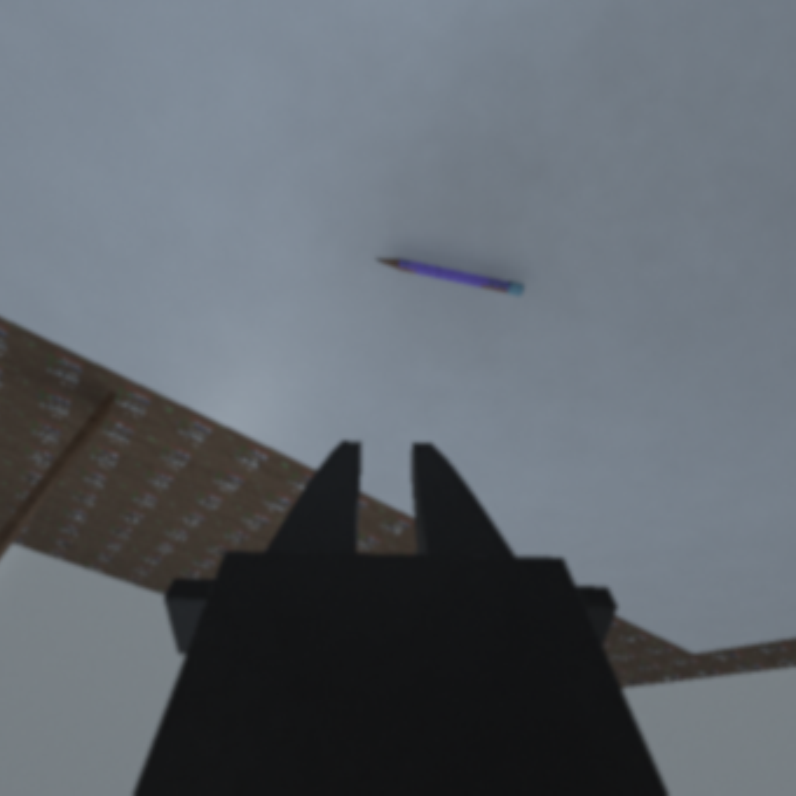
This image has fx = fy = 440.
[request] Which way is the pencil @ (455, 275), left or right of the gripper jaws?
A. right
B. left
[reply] A
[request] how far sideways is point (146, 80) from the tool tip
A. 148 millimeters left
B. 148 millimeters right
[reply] A
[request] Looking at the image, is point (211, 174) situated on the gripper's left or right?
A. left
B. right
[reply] A
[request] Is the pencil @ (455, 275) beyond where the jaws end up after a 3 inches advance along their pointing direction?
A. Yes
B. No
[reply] A
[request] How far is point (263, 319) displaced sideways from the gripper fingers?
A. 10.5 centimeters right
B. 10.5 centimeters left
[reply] B
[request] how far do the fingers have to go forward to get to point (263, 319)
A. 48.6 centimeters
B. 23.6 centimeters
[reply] B
